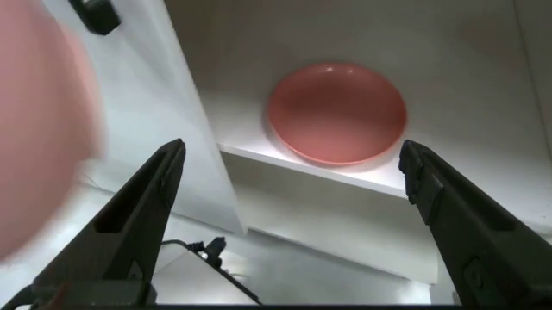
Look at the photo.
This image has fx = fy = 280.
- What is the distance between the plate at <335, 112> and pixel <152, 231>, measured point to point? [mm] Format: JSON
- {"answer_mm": 283}
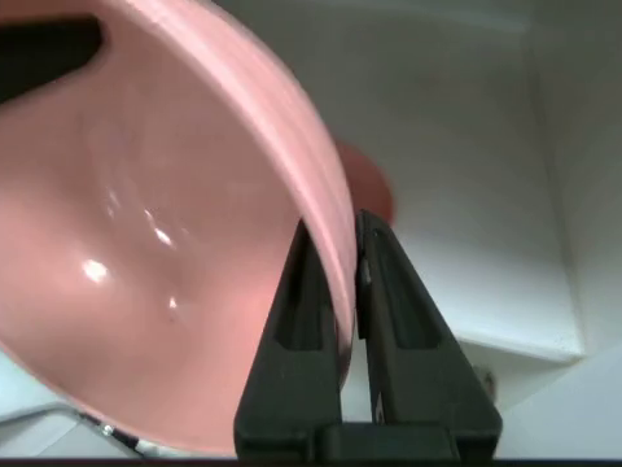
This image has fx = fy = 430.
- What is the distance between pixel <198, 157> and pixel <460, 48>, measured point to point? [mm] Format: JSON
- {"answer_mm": 484}
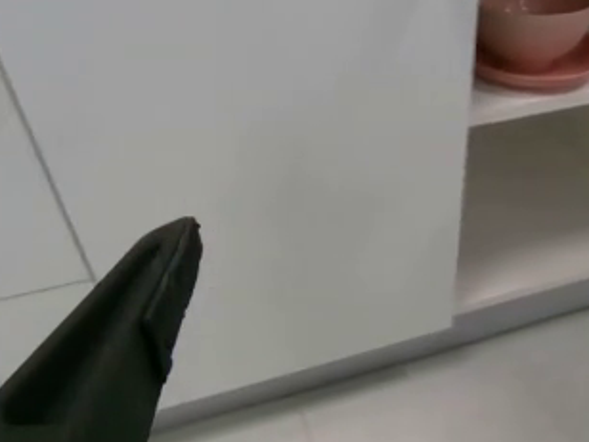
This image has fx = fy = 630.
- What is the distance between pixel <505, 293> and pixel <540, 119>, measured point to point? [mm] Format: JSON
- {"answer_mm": 414}
